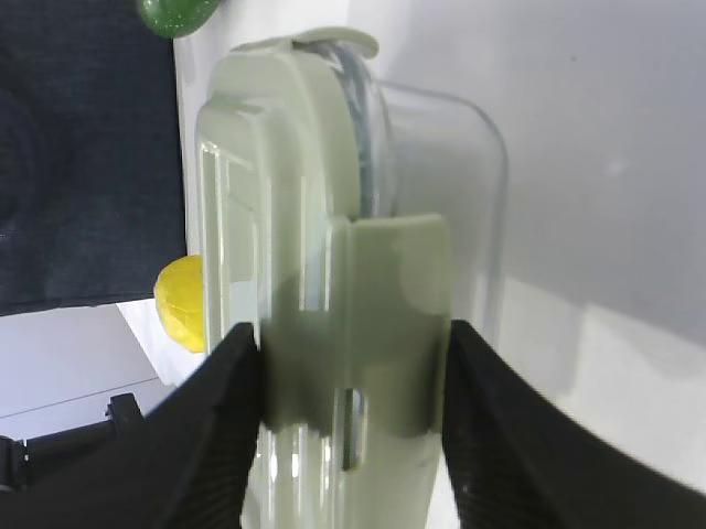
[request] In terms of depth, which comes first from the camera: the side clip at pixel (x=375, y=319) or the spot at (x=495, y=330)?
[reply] The side clip at pixel (x=375, y=319)
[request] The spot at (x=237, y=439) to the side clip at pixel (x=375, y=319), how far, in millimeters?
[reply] 31 mm
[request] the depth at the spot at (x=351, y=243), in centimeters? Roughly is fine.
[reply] 9 cm
